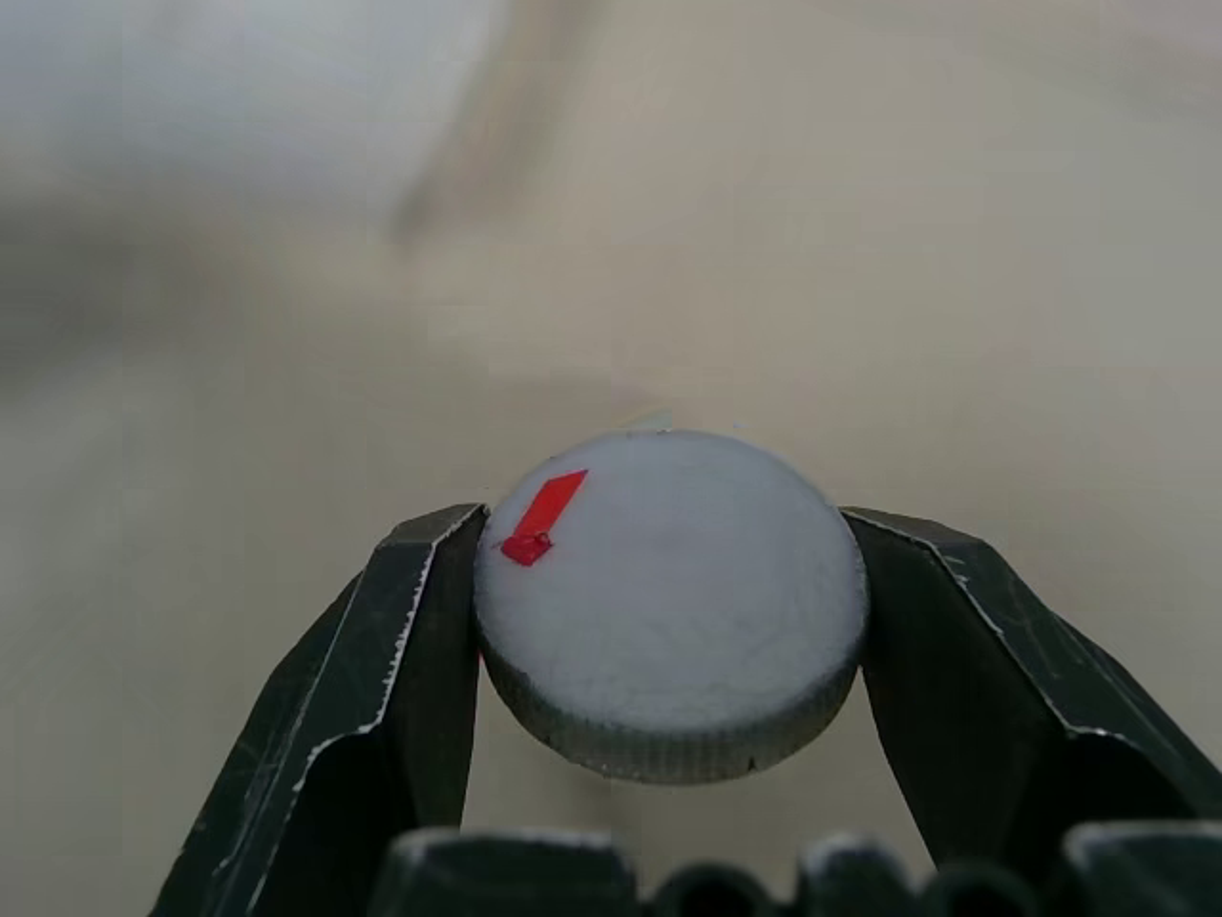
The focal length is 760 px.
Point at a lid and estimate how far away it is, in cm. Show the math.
Pixel: (669, 604)
Edge pixels: (476, 607), (869, 607)
Span in the image = 869 - 476 = 393 px
Real span ≈ 4.4 cm
Distance from the camera = focal length × real span / span in the image = 760 × 4.4 / 393 = 8.5 cm
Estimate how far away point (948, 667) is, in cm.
7.0
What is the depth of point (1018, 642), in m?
0.063
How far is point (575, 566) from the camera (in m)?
0.085
